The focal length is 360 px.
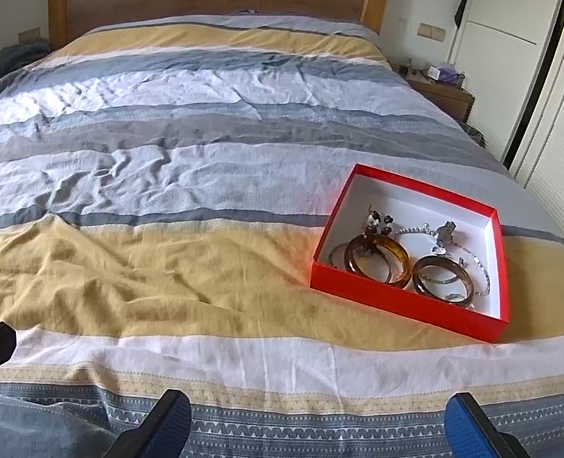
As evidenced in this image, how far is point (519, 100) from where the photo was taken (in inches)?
52.36

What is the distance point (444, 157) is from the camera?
643mm

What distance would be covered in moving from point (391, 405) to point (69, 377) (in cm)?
25.7

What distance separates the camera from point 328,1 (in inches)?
65.75

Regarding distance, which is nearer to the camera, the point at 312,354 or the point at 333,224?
the point at 312,354

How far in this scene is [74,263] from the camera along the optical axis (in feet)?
1.171

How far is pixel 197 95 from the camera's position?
2.705 ft

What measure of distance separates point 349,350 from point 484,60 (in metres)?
1.930

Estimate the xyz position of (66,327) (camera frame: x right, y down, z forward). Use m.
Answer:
(-0.207, 0.082, 0.292)

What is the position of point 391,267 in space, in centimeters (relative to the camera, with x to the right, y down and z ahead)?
(12.0, 4.1, 38.5)

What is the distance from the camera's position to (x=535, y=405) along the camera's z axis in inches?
9.61

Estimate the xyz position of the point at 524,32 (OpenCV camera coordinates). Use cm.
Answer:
(106.4, -99.2, 122.9)

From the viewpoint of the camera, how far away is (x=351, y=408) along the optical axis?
246 mm

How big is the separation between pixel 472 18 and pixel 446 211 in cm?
189.7

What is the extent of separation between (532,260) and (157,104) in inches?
31.36

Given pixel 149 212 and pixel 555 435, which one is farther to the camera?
pixel 149 212

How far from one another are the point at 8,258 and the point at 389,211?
488mm

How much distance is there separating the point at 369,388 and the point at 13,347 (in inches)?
9.80

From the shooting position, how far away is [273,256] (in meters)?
0.386

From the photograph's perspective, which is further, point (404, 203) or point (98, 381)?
point (404, 203)

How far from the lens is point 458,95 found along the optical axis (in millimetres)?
1693

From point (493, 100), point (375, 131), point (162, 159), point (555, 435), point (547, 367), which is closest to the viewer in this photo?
point (555, 435)

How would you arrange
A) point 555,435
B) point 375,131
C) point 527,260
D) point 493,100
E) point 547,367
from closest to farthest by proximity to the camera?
point 555,435 < point 547,367 < point 527,260 < point 375,131 < point 493,100
